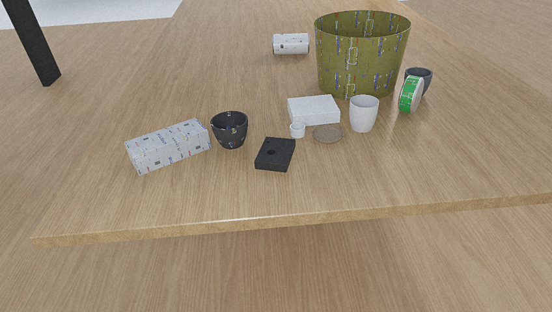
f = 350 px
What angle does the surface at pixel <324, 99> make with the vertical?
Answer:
Approx. 90°
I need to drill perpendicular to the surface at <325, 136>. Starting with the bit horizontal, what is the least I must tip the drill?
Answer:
Approx. 90°
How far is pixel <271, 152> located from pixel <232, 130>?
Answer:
Approx. 8.9 centimeters
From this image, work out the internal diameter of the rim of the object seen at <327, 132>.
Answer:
Approx. 6.5 centimeters
